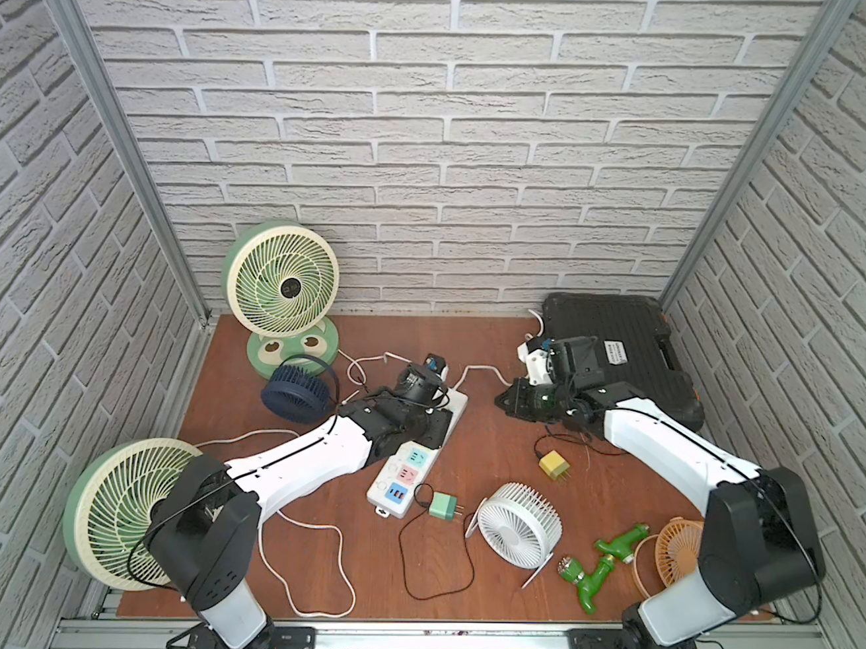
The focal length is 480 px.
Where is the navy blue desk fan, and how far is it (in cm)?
(294, 393), 92.9 cm
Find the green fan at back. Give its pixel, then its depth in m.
(281, 277), 0.930 m
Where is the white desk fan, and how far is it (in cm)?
(518, 525), 76.7 cm
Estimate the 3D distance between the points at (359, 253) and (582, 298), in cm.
55.2
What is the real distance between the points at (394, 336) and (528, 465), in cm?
44.9
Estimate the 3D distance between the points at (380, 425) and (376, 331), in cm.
60.2
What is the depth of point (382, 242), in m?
1.10
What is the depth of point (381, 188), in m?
1.00
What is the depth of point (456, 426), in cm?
101.5
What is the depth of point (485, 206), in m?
1.03
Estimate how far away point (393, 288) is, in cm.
120.3
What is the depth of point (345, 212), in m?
1.04
